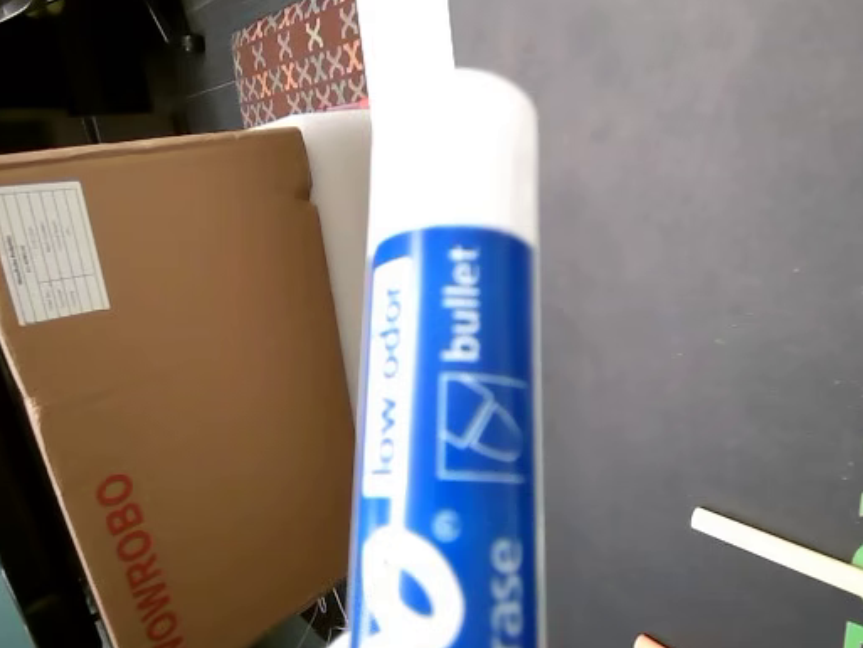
[request] Give an estimate of the overall length of the cardboard box. Answer in cm. A rough figure will do. Write numbers in words.
[reply] forty-one centimetres
